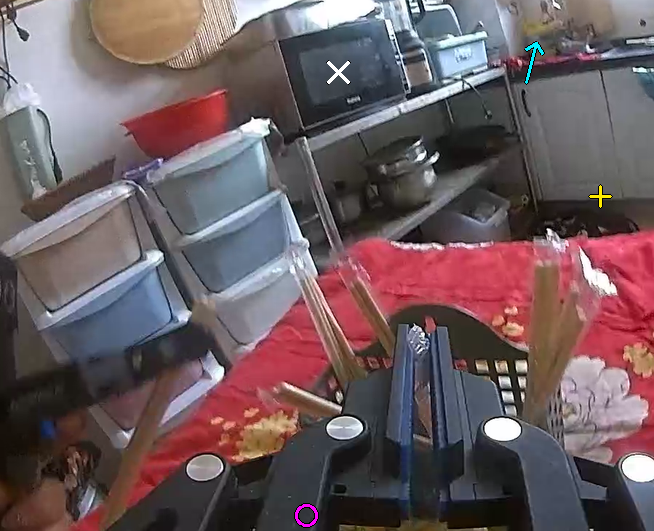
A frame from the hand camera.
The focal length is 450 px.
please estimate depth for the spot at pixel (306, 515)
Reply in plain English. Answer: 62 millimetres or so.
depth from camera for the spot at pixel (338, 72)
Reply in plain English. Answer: 1169 millimetres from the camera.
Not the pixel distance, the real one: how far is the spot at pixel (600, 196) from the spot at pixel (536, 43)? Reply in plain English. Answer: Roughly 896 millimetres in a straight line.
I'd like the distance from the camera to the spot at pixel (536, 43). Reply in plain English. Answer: The camera is 1921 millimetres from the spot at pixel (536, 43).
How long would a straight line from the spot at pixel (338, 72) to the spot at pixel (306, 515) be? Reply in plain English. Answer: 1246 millimetres
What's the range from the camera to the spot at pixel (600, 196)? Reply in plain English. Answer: Looks like 1712 millimetres.
